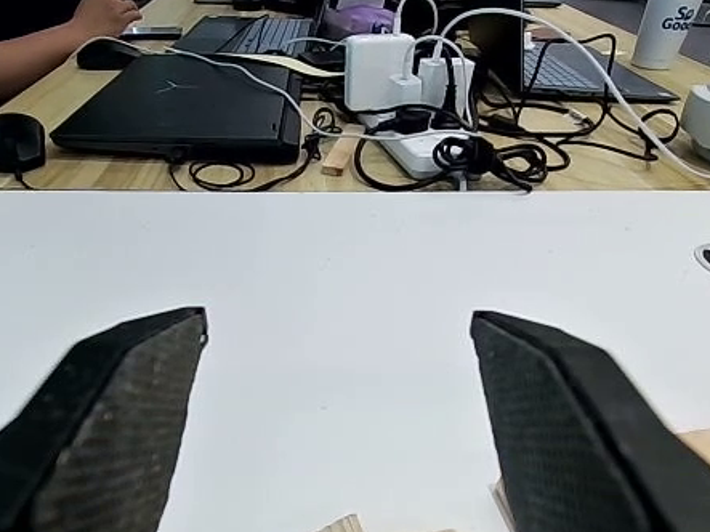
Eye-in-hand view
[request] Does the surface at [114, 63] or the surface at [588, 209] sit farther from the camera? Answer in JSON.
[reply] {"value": "surface at [114, 63]"}
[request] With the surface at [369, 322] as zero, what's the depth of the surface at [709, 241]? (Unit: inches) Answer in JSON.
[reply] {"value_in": 4.0}
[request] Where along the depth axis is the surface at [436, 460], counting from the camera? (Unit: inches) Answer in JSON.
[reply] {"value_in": 9.8}
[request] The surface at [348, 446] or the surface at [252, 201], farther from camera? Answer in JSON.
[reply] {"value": "surface at [252, 201]"}
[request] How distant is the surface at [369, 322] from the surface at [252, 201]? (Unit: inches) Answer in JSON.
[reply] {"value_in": 7.9}
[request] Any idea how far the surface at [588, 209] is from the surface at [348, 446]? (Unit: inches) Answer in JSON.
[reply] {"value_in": 13.8}
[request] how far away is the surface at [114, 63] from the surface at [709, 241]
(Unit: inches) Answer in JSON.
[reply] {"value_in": 33.2}
